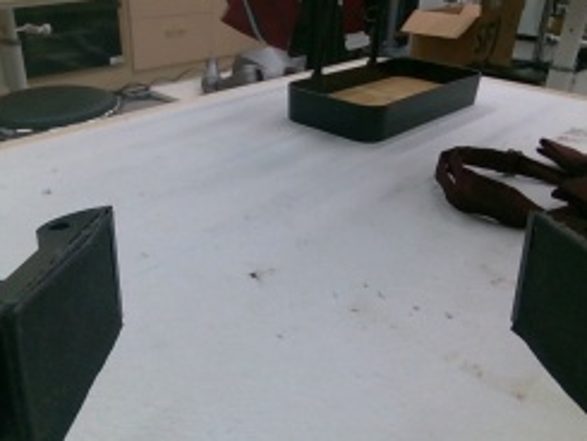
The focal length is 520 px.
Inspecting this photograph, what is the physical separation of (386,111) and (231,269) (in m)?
0.218

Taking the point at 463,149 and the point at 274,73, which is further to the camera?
the point at 274,73

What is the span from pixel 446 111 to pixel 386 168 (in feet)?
0.514

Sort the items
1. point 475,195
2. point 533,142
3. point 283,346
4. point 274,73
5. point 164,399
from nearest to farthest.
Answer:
1. point 164,399
2. point 283,346
3. point 475,195
4. point 533,142
5. point 274,73

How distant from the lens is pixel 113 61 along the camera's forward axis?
2719 millimetres

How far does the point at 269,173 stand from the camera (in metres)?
0.354

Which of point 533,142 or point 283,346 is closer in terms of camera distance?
point 283,346

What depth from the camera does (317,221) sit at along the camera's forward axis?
0.978 feet

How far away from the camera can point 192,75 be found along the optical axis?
310.8cm

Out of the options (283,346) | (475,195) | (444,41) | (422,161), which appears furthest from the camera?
(444,41)

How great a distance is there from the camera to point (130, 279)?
0.785 feet

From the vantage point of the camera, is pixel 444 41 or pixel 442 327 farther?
pixel 444 41

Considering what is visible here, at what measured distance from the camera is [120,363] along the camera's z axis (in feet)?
0.632

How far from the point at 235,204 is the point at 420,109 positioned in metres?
0.217

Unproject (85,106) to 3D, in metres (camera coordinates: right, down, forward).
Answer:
(-0.492, -0.269, 1.196)

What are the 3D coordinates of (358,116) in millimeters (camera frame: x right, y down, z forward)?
(50, -82, 410)

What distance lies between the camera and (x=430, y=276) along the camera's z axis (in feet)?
0.837

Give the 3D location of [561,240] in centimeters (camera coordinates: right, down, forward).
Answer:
(4.6, 0.4, 9.3)

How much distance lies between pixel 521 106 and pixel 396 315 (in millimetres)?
384

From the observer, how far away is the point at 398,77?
57.6cm

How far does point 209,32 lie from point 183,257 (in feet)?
10.100

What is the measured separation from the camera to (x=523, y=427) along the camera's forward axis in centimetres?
17.8

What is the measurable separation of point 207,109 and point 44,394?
0.429m
